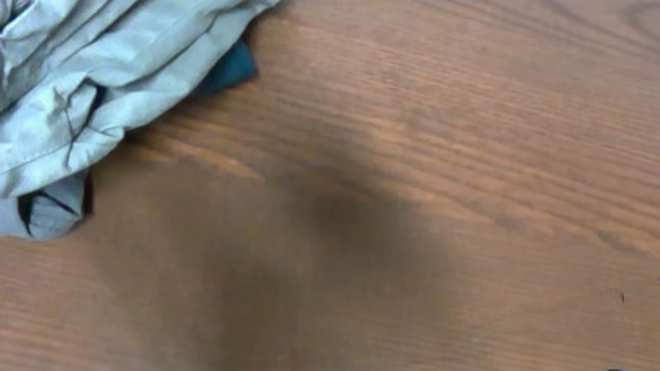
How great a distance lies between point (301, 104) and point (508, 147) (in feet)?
0.52

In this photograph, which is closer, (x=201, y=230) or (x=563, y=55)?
(x=201, y=230)

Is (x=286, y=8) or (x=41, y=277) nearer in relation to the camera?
(x=41, y=277)

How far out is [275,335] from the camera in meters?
0.30

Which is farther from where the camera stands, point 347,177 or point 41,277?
point 347,177

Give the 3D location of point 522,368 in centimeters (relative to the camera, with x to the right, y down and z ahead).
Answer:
(12.1, 11.5, 30.6)

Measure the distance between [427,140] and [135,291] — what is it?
22.3cm

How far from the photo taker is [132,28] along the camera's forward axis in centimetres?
28.6

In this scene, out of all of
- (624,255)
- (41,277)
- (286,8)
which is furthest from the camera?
(286,8)

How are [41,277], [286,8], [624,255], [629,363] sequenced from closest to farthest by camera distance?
1. [41,277]
2. [629,363]
3. [624,255]
4. [286,8]

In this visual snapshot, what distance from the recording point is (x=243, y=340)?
292 millimetres

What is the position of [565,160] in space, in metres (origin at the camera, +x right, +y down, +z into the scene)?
(0.182, -0.019, 0.387)

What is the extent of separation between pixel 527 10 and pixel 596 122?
0.408ft

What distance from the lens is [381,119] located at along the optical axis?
0.38m

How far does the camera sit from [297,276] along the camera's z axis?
1.033ft

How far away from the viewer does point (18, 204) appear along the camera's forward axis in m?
0.27

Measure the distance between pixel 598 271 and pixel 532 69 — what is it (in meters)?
0.18

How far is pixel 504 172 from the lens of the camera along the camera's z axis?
1.225 feet

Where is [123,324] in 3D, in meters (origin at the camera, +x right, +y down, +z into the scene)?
(-0.117, 0.079, 0.287)

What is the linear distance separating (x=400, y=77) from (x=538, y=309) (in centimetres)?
20.0

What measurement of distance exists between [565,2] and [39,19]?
0.43 m

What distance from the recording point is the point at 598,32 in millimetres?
462

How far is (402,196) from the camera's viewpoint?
0.35 m
